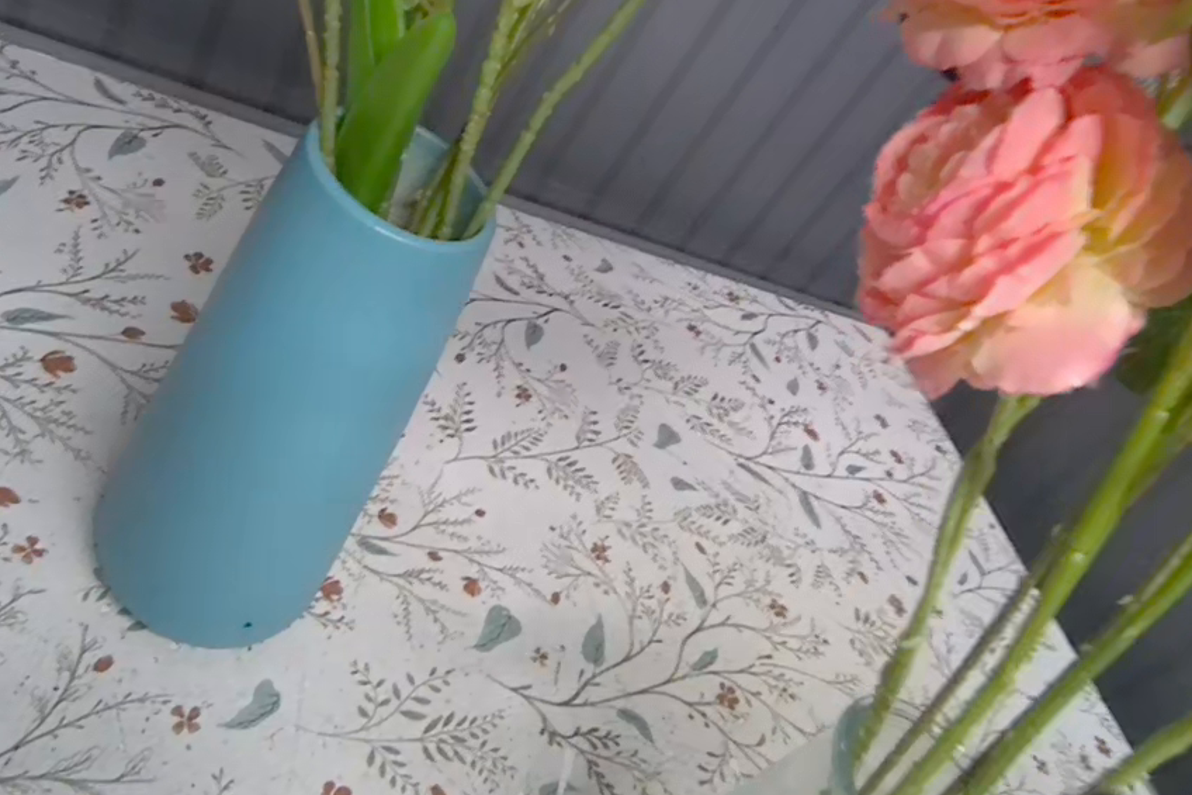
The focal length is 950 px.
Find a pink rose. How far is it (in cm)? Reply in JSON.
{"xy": [1047, 221], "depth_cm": 19.0}
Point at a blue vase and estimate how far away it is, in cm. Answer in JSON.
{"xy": [242, 484], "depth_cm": 34.4}
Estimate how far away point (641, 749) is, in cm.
49.3
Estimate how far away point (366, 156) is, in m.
0.315
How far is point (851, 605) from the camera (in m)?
0.668
